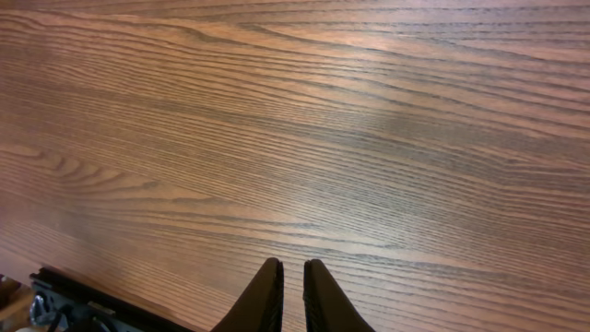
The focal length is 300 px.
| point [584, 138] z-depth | 7.4 inches. |
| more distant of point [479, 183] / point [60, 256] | Point [60, 256]. |
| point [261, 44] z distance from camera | 9.4 inches. |
